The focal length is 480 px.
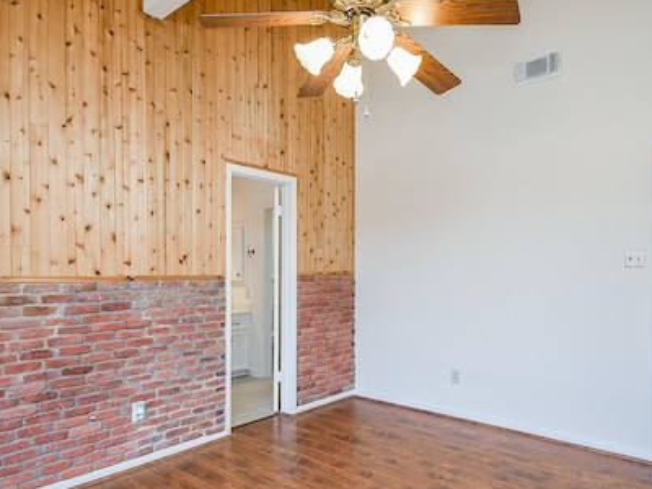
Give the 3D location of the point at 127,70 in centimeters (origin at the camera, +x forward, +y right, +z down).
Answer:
(341, -130, -114)

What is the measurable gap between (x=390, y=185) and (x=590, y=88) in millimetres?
1908

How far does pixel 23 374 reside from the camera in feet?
9.34

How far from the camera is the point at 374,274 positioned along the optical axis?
15.9 feet

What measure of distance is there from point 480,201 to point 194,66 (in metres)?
2.50

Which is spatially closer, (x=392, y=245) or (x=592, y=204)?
(x=592, y=204)

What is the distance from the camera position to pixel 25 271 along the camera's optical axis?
9.56 ft

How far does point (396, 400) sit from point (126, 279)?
2.72 metres

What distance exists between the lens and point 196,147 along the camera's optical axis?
12.3ft

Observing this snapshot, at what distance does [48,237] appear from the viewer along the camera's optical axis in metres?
3.01

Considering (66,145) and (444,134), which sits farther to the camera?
(444,134)

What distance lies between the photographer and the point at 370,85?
4.99 meters

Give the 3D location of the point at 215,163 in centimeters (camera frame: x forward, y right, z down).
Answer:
(386, -84, -61)

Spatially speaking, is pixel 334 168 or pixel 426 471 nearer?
pixel 426 471

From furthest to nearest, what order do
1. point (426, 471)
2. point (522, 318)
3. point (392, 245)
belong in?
point (392, 245) > point (522, 318) > point (426, 471)

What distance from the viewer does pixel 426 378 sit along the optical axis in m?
4.35

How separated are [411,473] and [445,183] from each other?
8.13 ft

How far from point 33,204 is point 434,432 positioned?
3231 mm

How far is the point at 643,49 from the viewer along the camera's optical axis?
3213mm

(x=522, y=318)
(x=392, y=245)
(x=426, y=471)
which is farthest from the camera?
(x=392, y=245)

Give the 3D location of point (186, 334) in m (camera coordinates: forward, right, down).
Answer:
(3.59, -1.02, 0.68)

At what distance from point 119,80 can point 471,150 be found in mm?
2733

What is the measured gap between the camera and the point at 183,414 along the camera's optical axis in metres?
3.55
